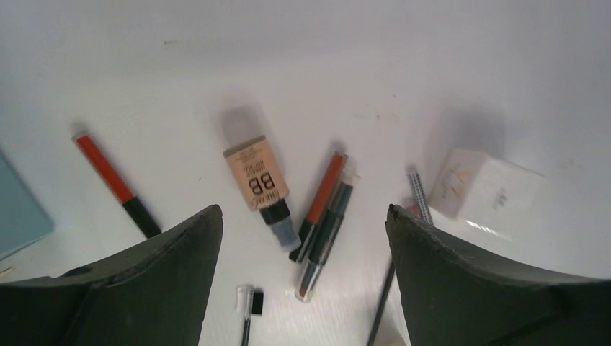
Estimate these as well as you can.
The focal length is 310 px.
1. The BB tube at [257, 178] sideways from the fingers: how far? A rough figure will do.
left by 4 cm
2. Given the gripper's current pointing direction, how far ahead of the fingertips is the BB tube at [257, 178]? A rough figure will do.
7 cm
